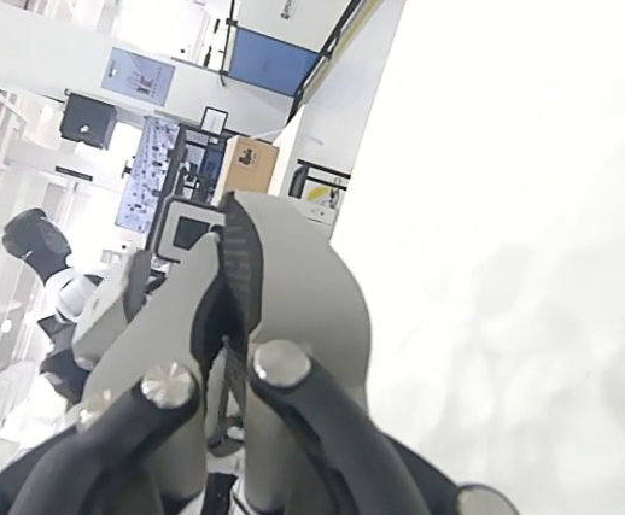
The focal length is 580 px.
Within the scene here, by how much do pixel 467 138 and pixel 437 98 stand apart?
92 mm

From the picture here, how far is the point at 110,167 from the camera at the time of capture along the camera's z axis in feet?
20.984

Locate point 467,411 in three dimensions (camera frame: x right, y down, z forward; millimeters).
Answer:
(82, 81, 309)

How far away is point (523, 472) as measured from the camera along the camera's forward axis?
0.833 ft

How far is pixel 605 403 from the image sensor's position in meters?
0.225

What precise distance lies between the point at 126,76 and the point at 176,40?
161.2cm

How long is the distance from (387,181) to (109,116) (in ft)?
17.671

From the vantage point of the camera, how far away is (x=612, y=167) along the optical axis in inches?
10.27

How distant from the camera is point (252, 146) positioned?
1.830m

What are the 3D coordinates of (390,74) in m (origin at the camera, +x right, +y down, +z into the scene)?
(0.089, -0.219, 0.650)

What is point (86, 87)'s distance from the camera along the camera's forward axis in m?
5.093

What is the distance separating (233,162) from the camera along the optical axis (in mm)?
1834

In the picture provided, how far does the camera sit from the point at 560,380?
0.250 metres

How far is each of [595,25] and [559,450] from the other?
0.705ft

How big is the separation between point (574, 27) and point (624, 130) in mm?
93

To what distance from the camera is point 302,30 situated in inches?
172.03

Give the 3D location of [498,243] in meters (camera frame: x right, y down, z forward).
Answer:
(0.106, -0.010, 0.332)
